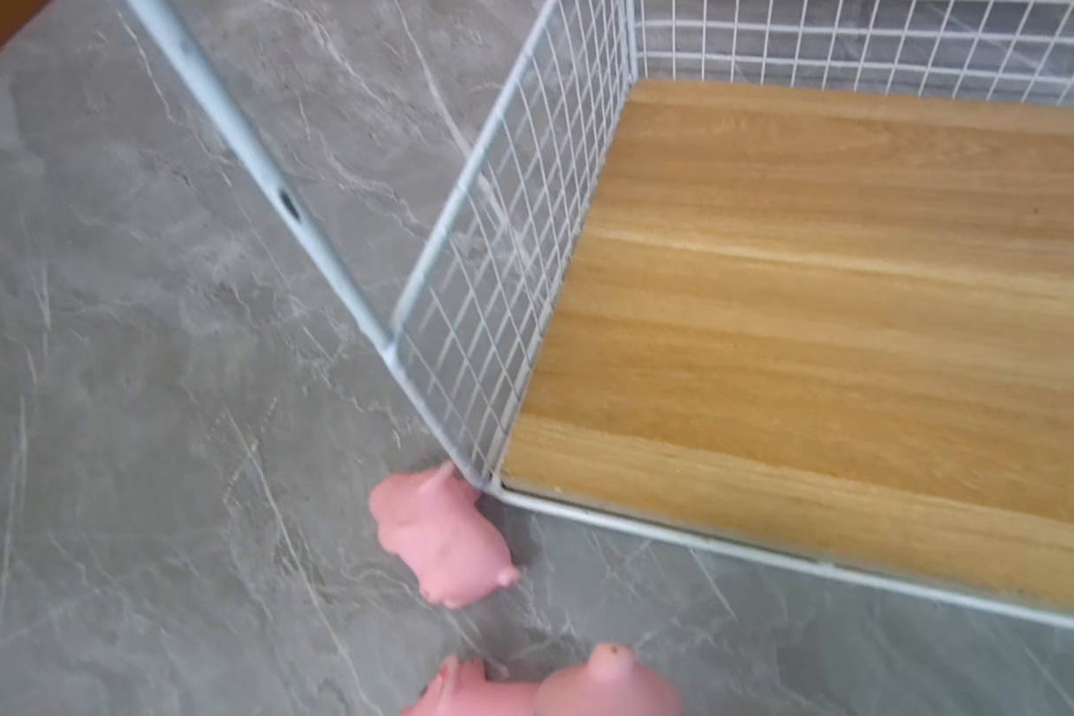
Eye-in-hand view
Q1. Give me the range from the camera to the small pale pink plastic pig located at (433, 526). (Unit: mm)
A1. 167 mm

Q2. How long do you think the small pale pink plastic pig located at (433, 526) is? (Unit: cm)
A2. 4.0 cm

